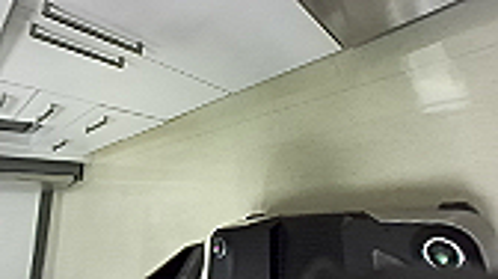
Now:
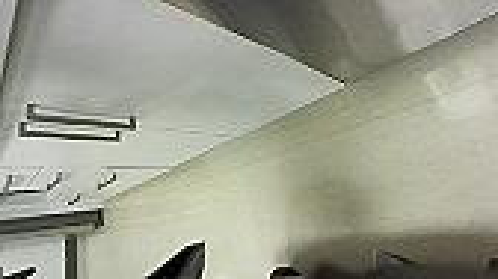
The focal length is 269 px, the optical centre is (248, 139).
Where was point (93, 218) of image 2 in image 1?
[74, 170]
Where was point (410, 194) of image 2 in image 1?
[382, 153]
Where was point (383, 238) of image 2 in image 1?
[353, 191]
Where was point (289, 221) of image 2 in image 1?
[269, 175]
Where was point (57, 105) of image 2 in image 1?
[74, 8]
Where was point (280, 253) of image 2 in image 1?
[256, 206]
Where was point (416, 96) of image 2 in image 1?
[401, 66]
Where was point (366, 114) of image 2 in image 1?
[354, 80]
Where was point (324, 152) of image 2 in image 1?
[311, 114]
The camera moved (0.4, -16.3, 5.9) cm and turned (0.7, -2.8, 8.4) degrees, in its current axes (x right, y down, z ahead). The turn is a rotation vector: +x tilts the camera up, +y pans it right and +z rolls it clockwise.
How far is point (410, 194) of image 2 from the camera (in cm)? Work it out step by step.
Match in image 1: (382, 153)
Lens distortion: small
Corrected for the turn = (382, 153) rotated by (-0.7, 2.8, -8.4) degrees = (400, 135)
Disparity in y = 135 - 194 = -59 px
Pixels from centre = 135 - 139 = -4 px
Depth = (focal length * move down - pixels from centre * move ahead) / disparity = (269 * (-16.3) - (-4) * 5.9) / (-59) = (-4384.7 - (-23.6)) / (-59) = -4361.1 / (-59) = 73.9 cm
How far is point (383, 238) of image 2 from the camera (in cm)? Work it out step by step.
Match in image 1: (353, 191)
Lens distortion: small
Corrected for the turn = (353, 191) rotated by (-0.7, 2.8, -8.4) degrees = (376, 178)
Disparity in y = 178 - 238 = -60 px
Pixels from centre = 178 - 139 = 39 px
Depth = (focal length * move down - pixels from centre * move ahead) / disparity = (269 * (-16.3) - 39 * 5.9) / (-60) = (-4384.7 - 230.1) / (-60) = -4614.8 / (-60) = 76.9 cm
